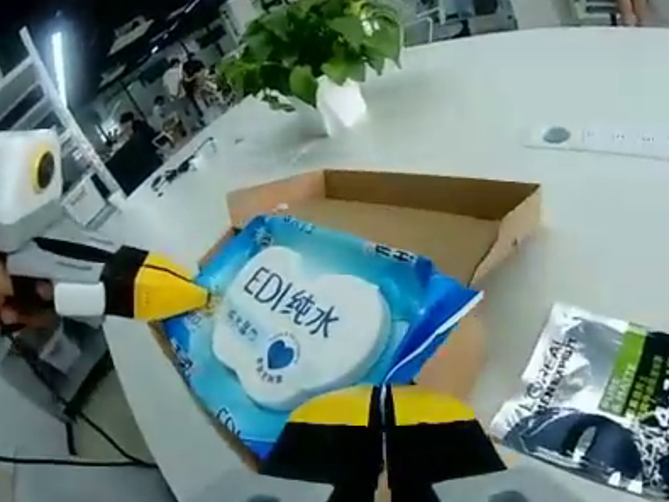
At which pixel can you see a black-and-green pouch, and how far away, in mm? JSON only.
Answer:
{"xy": [617, 397], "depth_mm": 167}

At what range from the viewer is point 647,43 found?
432mm

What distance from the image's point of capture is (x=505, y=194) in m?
0.304

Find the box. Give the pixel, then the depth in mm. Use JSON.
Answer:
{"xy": [397, 189], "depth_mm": 400}

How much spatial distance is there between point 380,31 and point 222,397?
64.1 centimetres

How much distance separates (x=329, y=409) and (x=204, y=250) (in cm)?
57.6

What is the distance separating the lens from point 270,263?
0.632 feet

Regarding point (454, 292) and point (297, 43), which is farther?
point (297, 43)

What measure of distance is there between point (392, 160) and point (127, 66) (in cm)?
648.4

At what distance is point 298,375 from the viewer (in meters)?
0.142

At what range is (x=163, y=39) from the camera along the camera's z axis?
4.924 meters

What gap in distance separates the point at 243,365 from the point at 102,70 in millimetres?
6855

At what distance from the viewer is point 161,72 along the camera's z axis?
16.978ft

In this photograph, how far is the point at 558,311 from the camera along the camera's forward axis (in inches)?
9.39

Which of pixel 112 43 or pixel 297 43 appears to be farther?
pixel 112 43

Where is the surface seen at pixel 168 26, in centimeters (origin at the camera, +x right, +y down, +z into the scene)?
(-305.7, -379.6, 484.4)

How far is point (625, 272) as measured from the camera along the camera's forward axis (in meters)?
0.222

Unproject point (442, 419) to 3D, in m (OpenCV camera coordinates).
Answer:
(0.027, 0.045, 0.084)

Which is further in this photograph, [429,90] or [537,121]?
[429,90]
